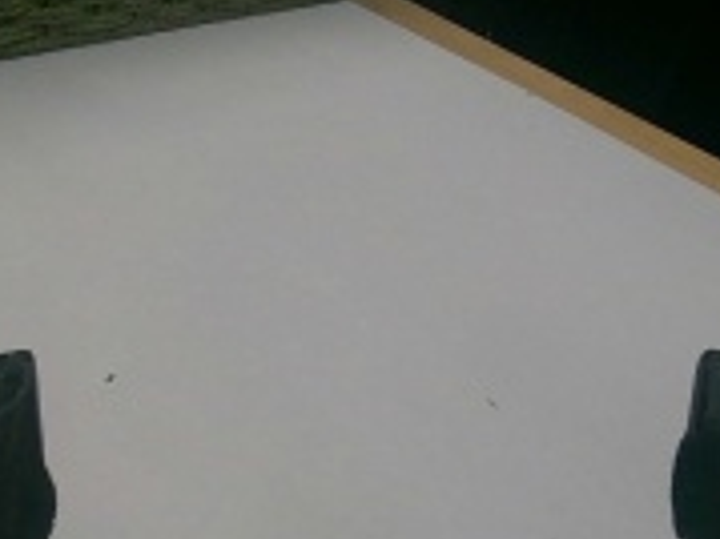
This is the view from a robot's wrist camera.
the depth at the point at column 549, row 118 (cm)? Around 46.3 cm.
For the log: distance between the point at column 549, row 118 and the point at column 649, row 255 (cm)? They're about 11.9 cm apart.
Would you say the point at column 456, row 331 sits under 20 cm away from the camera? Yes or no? No
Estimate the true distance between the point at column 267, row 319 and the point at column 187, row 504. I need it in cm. ~7.9 cm
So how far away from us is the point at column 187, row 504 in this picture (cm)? 20.5 cm or so.
